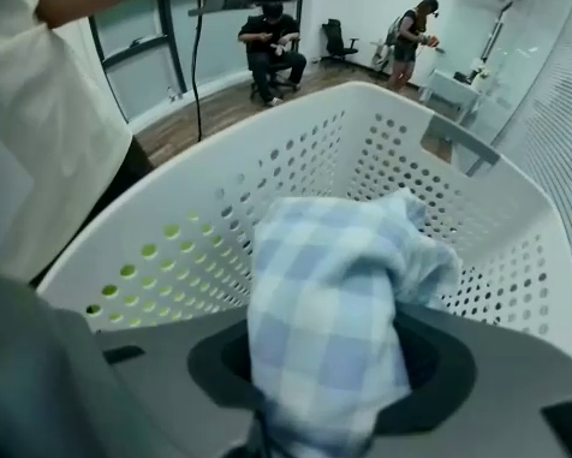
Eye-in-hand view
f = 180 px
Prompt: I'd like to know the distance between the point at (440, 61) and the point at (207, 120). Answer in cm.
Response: 404.6 centimeters

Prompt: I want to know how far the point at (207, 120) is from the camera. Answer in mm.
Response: 1651 millimeters

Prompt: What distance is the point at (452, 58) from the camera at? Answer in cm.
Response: 151.0 centimeters

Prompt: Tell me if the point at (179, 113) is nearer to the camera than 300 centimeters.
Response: Yep

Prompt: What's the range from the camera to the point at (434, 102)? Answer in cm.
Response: 208.9 centimeters

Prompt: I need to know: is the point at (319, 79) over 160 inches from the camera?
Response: Nope

